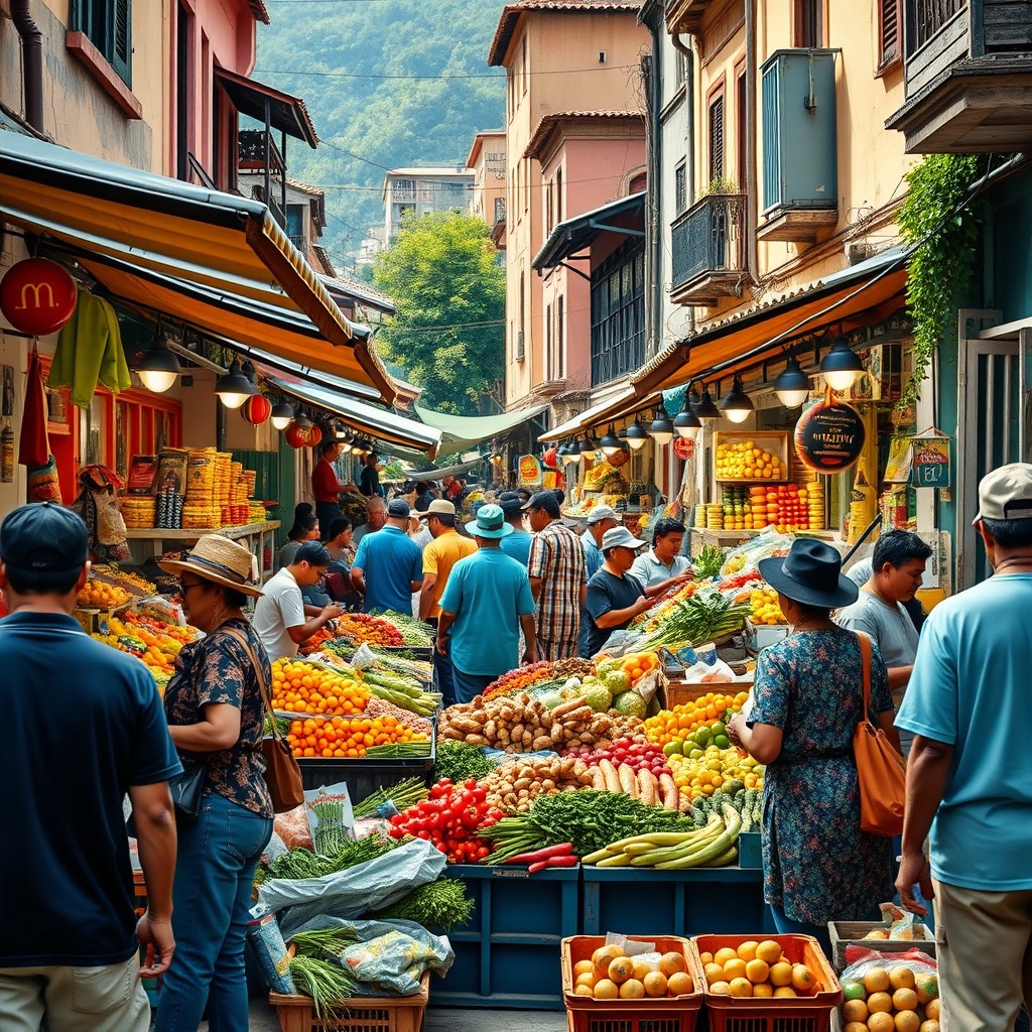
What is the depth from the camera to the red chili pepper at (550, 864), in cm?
613.3
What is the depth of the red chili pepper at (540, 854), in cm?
616.0
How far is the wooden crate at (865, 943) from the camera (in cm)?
461.3
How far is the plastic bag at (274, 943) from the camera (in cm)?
534.0
